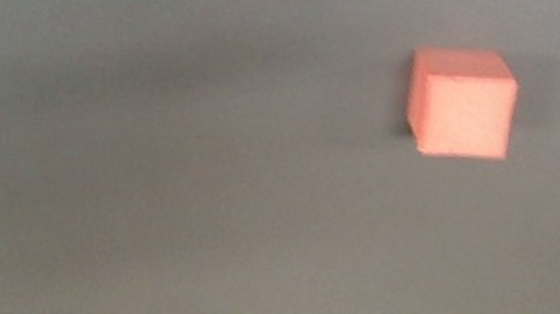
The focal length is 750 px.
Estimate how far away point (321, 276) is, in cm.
64.1
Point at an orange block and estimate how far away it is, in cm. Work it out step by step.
Location: (463, 89)
Edge pixels: (460, 156), (465, 49)
Size in the image = √((465 - 460)² + (156 - 49)²) = 107 px
Real size ≈ 8.1 cm
Distance from the camera = focal length × real size / size in the image = 750 × 8.1 / 107 = 56.8 cm
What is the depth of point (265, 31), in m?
0.558
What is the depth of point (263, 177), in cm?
60.4
